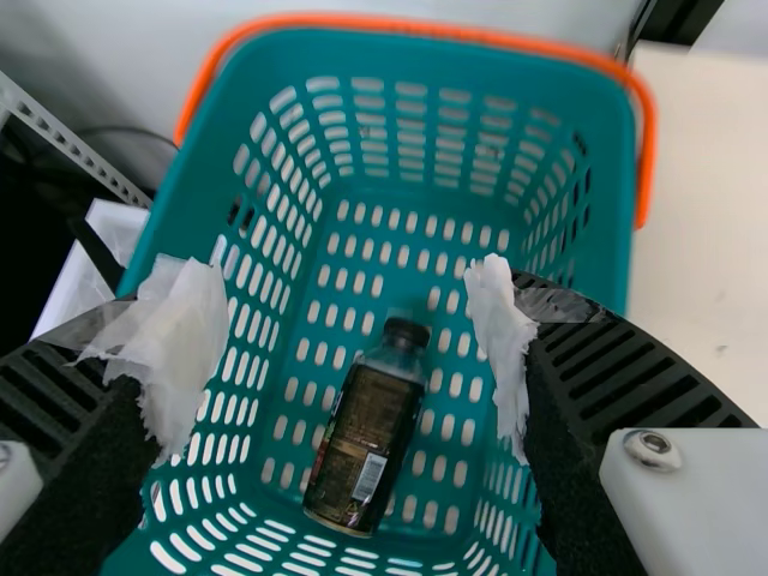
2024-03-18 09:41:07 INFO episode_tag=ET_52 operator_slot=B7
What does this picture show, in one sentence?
It shows a robot gripper held over a teal basket that has a single dark, labelled bottle in it.
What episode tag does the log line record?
ET_52
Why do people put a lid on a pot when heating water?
A lid keeps the heat in, so the water boils sooner.
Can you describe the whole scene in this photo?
A teal plastic basket with slotted sides and an orange handle is seen from above, with a dark bottle lying inside it. Two black gripper fingers with whitish, ragged material on their tips reach in from the left and right edges. A pale surface is visible on the right.
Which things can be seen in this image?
A teal basket with an orange handle, a dark bottle with a black cap, two gripper fingers, a metal strip with holes, and a pale surface.
Give your best guess for how wide the coffee bottle at column 366, row 443 is. Roughly is fine.
6 centimeters.
